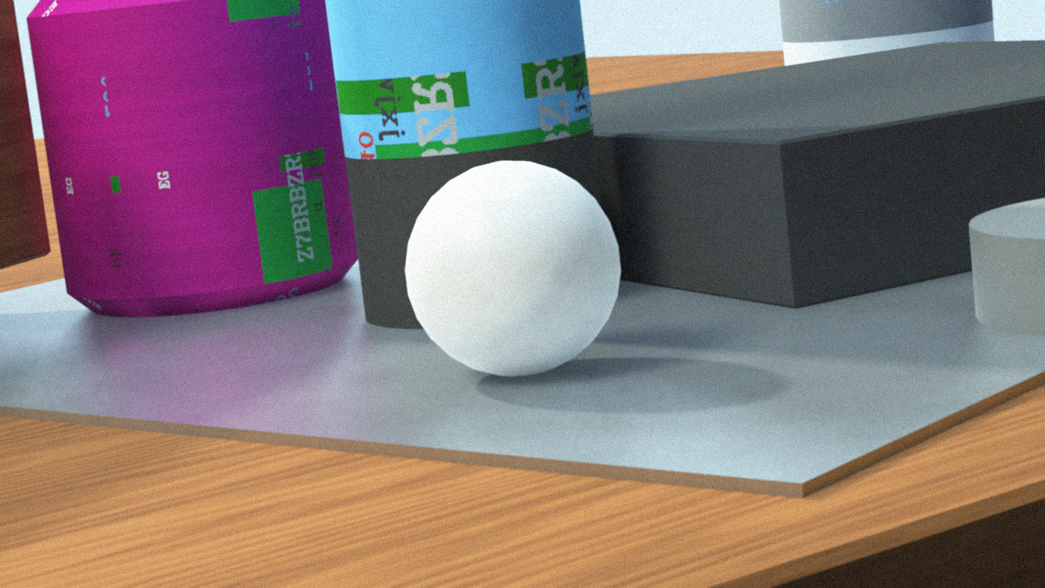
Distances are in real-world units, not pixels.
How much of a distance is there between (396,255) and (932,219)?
0.12 meters

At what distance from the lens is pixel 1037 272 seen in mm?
407

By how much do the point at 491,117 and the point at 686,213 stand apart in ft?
0.17

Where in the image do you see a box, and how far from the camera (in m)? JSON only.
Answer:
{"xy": [820, 170], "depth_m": 0.465}

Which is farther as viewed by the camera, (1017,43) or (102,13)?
(1017,43)

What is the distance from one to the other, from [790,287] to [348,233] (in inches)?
6.06

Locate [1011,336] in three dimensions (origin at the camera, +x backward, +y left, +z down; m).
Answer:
(-0.412, -0.094, 0.008)

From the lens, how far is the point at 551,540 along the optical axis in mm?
315

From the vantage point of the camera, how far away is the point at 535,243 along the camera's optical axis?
0.41m

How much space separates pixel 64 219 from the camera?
1.854 ft

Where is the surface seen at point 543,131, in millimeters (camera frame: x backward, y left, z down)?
(-489, -5, -37)

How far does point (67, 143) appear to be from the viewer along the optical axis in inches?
21.87

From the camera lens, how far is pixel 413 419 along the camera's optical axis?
1.304 ft

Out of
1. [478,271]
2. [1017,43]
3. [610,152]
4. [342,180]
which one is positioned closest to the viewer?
[478,271]

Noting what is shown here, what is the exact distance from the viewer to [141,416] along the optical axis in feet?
1.41

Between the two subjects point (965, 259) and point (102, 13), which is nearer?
point (965, 259)

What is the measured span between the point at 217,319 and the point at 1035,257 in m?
0.22

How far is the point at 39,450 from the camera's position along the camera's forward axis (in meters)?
0.42
